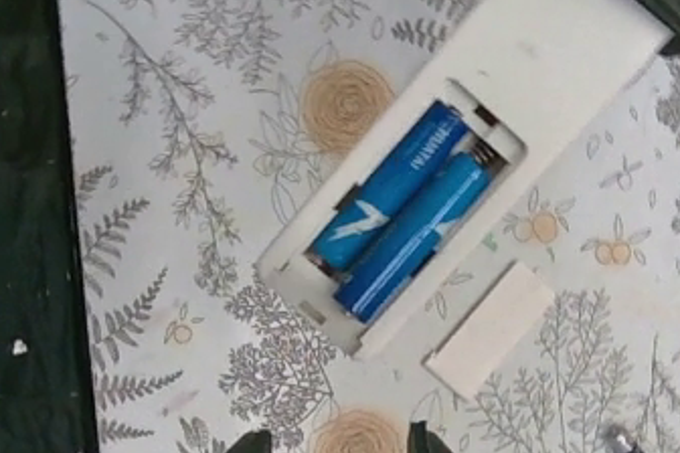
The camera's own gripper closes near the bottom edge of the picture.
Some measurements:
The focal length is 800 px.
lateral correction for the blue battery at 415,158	right
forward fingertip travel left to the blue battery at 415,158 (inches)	2.4
